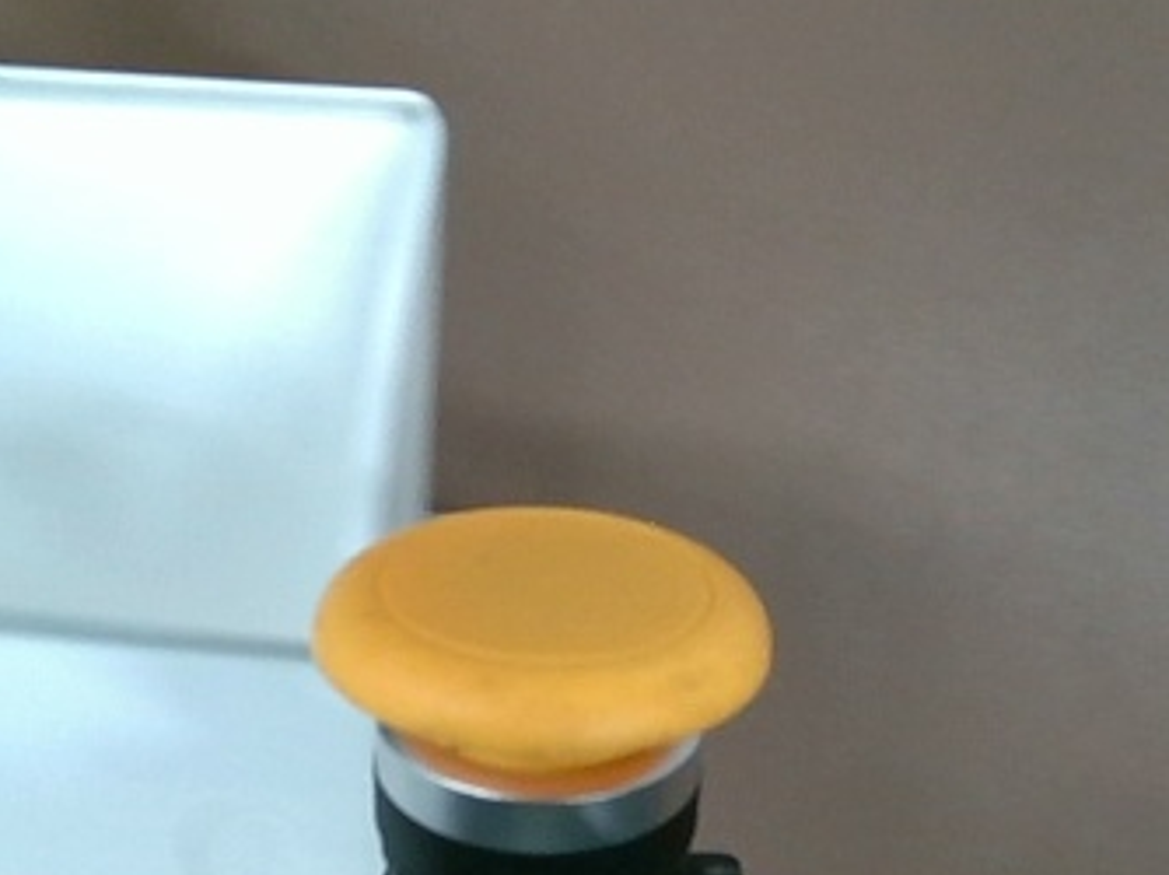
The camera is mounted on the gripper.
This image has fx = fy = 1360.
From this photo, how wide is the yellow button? 3.8 cm
